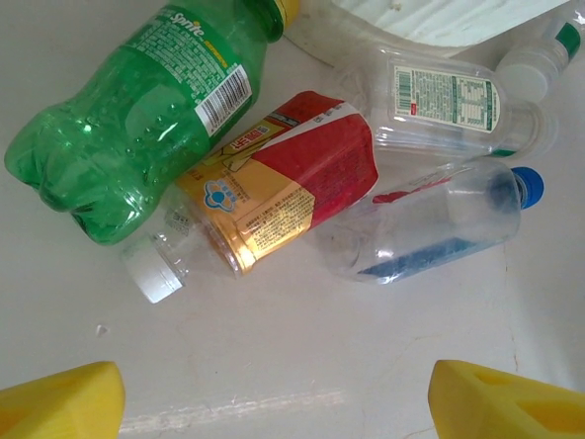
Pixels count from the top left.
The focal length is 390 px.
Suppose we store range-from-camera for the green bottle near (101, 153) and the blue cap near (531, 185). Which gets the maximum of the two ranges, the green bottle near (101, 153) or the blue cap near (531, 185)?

the blue cap

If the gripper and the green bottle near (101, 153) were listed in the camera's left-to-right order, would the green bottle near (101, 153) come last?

no

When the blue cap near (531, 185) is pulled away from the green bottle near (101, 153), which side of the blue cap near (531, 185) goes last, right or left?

left

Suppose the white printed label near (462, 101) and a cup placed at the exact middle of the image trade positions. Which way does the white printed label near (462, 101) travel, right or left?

left

